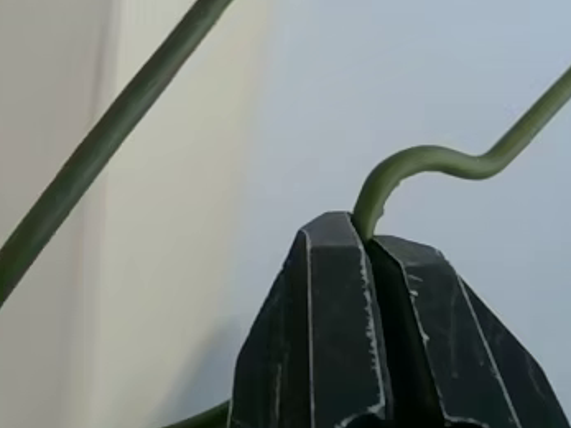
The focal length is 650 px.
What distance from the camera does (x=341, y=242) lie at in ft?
0.269

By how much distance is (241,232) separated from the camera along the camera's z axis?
0.710 m

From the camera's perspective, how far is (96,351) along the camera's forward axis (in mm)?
384

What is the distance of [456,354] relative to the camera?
0.214ft

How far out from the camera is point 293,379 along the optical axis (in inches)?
2.50

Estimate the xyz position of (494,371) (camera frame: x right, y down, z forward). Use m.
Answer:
(0.021, 0.016, 0.065)

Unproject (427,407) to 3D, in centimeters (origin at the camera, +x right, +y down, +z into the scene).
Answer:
(1.4, 1.9, 6.2)

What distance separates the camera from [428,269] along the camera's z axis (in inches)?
2.99

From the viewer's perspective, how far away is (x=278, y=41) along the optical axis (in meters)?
0.648

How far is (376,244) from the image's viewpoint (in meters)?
0.085

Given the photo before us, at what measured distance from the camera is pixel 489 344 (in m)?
0.067

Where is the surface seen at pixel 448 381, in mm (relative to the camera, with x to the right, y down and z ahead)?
(16, 16, 63)
